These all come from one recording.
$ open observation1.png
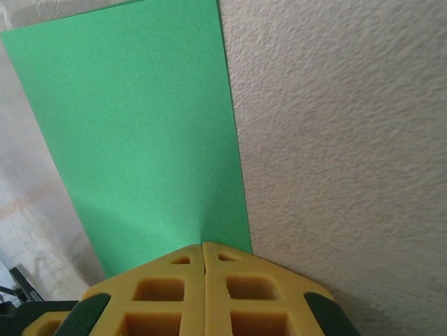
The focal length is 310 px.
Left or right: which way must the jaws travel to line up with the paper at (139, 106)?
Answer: Left
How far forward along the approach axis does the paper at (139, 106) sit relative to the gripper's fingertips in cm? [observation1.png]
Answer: 0.9 centimetres
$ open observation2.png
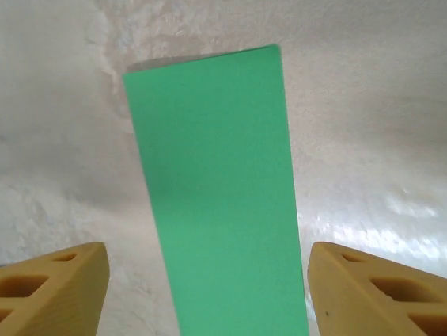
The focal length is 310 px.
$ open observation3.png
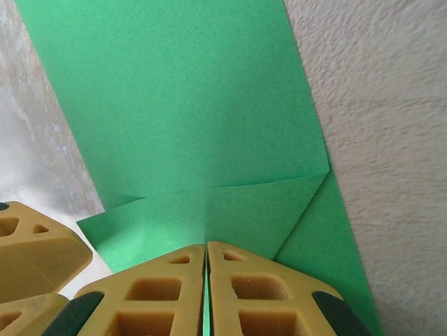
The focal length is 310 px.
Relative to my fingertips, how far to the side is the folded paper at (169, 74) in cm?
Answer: Left: 1.0 centimetres
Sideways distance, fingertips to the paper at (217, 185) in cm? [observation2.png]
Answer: Right: 0.4 centimetres
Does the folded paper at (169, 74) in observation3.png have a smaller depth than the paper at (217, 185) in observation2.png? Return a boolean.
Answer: True
